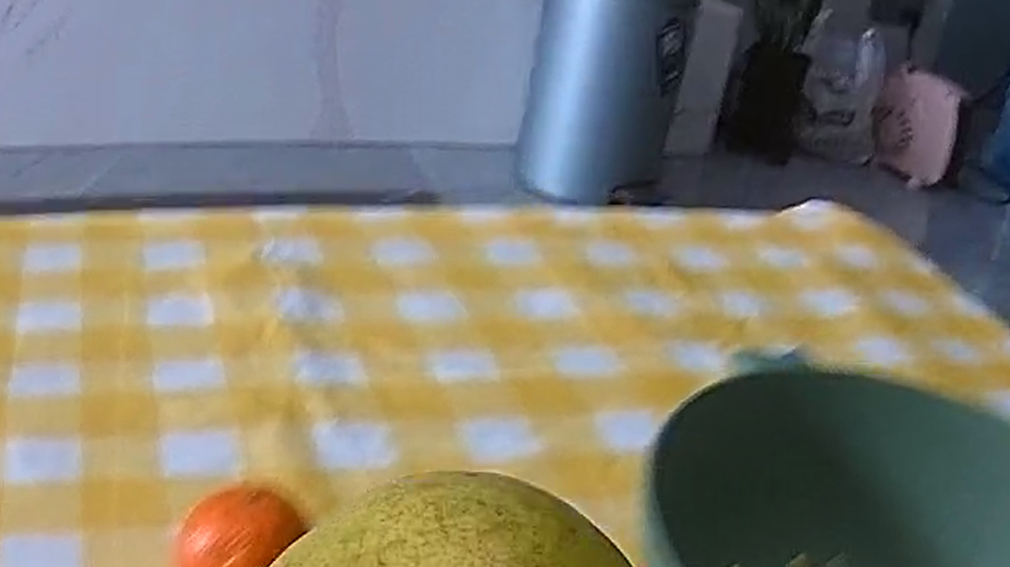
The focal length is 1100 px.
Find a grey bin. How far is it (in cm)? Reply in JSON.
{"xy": [619, 16], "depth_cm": 156.8}
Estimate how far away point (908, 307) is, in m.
0.632
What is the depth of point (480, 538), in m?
0.131
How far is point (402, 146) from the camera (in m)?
1.825
